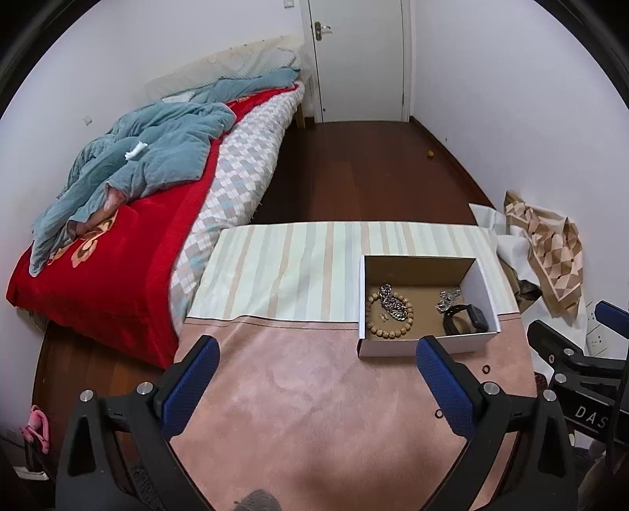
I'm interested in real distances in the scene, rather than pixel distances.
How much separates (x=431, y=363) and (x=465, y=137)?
160.5cm

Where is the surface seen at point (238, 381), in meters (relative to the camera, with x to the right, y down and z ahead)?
(-0.107, 0.157, 0.292)

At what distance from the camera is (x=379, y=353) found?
28.9cm

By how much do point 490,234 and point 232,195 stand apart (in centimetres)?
61.8

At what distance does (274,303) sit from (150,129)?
92.2 cm

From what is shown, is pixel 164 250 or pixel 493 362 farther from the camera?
pixel 164 250

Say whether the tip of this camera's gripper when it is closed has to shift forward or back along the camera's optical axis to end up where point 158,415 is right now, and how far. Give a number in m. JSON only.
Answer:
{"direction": "back", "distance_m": 0.075}

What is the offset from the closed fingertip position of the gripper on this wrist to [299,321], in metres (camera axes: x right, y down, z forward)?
(-0.024, 0.044, 0.214)

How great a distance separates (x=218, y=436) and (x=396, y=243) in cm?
42.2

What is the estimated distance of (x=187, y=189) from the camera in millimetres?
525

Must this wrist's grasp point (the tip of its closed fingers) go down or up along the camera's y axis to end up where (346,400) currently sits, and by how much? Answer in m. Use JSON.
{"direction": "down", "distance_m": 0.133}

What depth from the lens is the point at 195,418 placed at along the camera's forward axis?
256 millimetres

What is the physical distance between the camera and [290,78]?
1400mm

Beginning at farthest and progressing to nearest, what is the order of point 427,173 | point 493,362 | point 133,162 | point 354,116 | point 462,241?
point 354,116 → point 427,173 → point 133,162 → point 462,241 → point 493,362

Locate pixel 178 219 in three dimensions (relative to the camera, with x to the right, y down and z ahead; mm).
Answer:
(-291, -100, 441)

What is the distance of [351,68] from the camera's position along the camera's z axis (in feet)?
5.182

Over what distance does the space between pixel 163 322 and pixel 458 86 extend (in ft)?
5.912

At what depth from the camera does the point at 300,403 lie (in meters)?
0.271

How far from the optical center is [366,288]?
0.365 m

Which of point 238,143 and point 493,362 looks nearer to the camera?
point 493,362

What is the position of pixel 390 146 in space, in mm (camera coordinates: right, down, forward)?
(560, -916, 1612)

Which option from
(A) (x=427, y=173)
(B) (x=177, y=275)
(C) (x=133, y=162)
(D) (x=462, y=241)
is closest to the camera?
(B) (x=177, y=275)

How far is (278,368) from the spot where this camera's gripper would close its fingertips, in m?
0.207

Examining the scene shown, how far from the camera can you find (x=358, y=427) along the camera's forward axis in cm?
24.5

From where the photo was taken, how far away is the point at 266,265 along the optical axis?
0.416m

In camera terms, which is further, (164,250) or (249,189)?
(249,189)

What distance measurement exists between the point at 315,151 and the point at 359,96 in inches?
33.77
